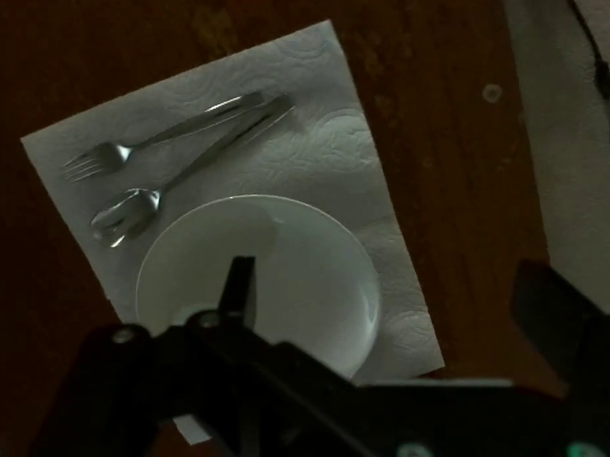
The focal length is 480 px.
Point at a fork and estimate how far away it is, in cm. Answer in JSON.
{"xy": [103, 158], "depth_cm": 40.7}
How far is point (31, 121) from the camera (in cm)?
40.1
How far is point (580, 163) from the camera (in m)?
1.193
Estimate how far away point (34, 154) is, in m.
0.409
